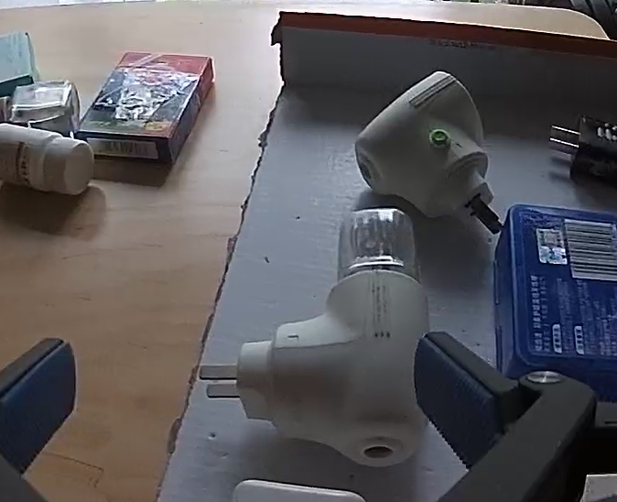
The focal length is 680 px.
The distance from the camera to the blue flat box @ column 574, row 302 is 0.25m.
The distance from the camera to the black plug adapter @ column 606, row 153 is 0.33m.
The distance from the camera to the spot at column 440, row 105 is 0.31m.
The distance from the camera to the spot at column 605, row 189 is 0.34m.
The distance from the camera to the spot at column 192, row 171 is 0.36m.
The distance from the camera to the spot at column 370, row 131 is 0.32m.
